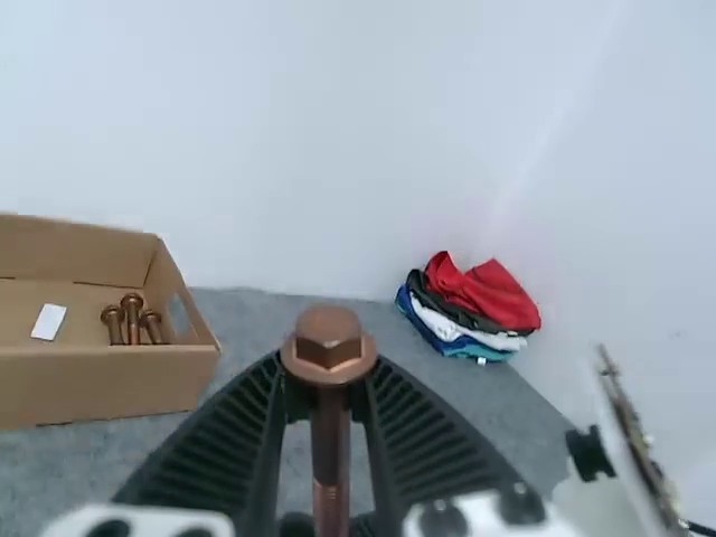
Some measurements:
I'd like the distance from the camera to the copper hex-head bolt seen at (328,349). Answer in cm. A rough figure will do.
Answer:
11 cm
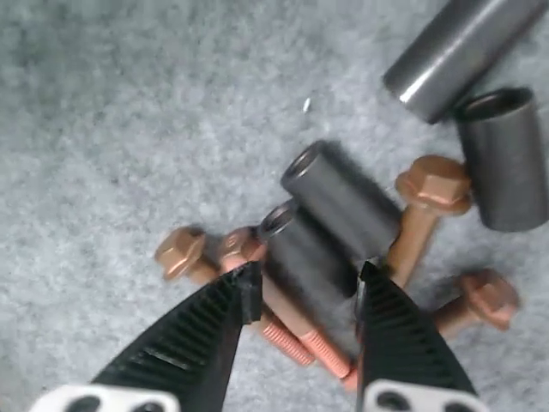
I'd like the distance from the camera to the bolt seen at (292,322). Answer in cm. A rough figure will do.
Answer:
14 cm
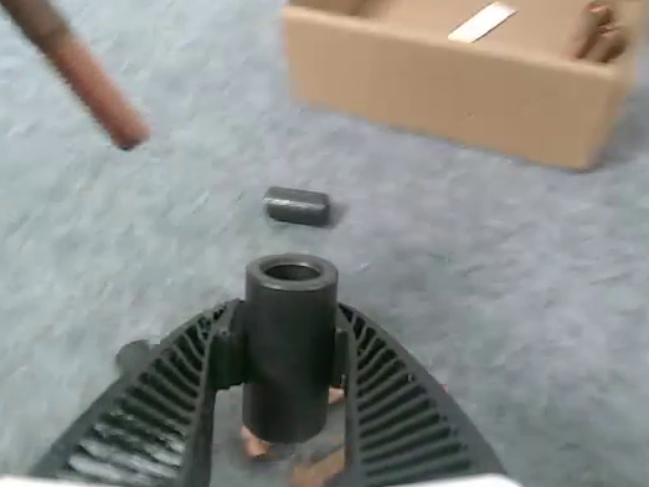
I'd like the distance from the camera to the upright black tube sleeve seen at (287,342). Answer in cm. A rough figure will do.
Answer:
12 cm
